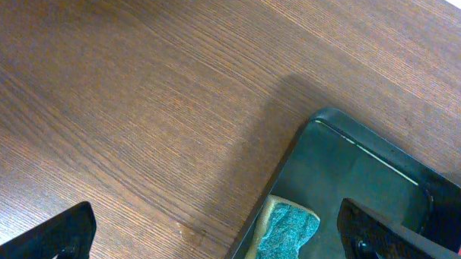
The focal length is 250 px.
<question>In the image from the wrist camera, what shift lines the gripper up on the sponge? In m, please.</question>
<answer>The in-plane displacement between the gripper axis and the sponge amounts to 0.064 meters right and 0.118 meters down.</answer>
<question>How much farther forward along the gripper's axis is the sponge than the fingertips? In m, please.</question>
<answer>In the pointing direction, the distance still to close between the jaws and the sponge is 0.092 meters.</answer>
